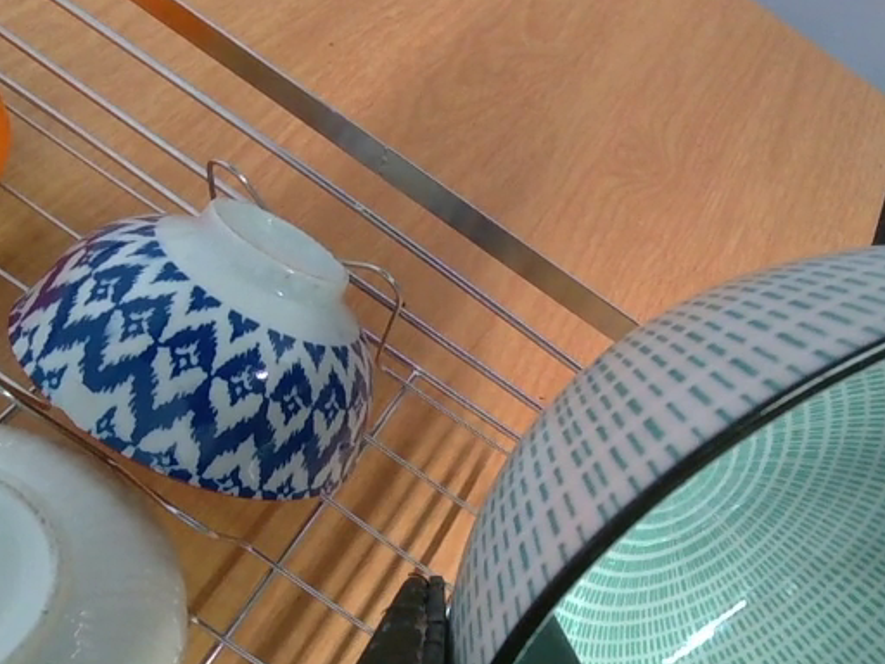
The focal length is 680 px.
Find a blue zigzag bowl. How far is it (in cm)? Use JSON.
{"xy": [196, 343], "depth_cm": 17.9}
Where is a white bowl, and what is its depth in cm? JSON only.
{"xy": [52, 597], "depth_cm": 14.7}
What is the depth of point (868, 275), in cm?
6.7
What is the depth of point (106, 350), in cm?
17.5
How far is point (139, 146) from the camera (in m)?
0.323
